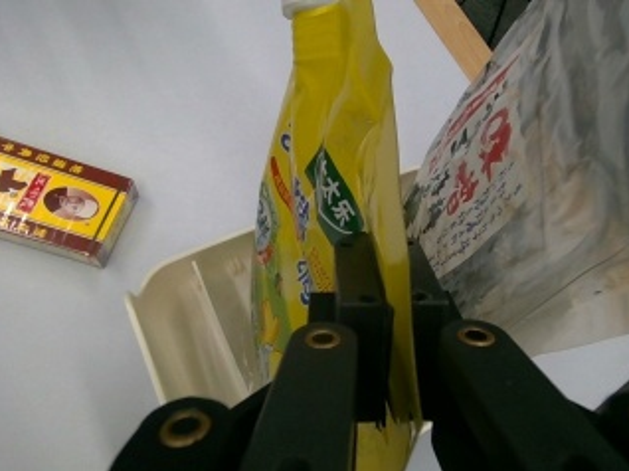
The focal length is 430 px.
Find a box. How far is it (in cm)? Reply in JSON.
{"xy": [22, 188], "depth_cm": 27.0}
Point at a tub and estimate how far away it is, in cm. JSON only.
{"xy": [186, 317], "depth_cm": 28.0}
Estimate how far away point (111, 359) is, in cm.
27.0
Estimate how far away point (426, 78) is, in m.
0.423
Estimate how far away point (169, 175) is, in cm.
32.2
